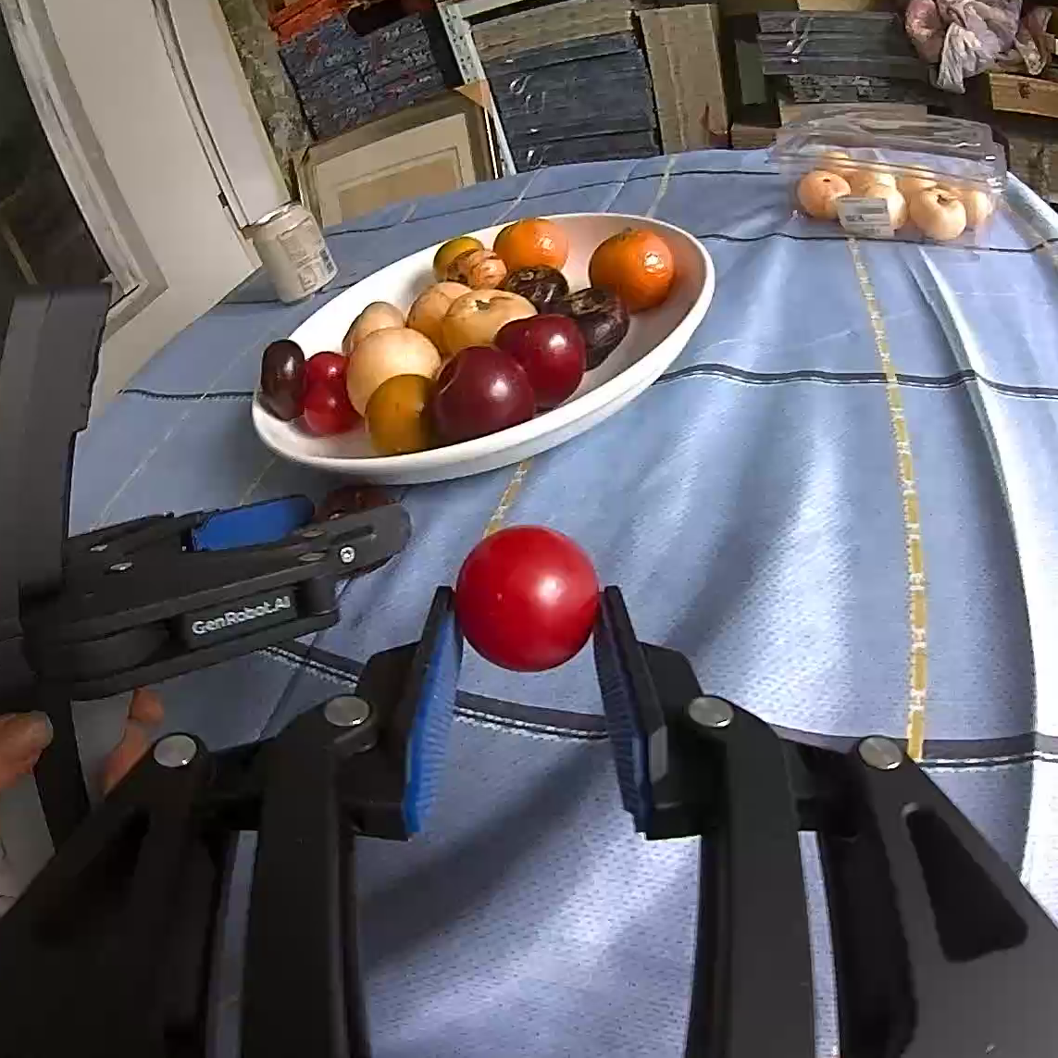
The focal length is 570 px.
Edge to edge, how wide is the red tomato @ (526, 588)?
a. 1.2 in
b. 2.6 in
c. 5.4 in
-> a
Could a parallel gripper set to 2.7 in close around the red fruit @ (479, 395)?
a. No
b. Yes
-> b
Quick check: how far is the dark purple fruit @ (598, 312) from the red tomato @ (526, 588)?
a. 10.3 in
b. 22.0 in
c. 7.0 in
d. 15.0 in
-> c
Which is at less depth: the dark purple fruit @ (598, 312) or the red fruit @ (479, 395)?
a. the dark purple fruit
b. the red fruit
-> b
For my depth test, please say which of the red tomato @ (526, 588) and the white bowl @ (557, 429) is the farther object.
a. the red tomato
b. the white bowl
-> b
